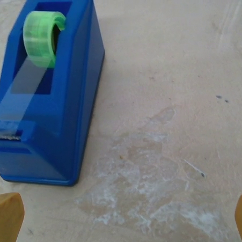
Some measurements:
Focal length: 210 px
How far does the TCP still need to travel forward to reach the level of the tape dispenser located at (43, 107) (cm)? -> 6.3 centimetres.
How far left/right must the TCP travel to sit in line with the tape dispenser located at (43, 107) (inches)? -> 2.3 inches left.
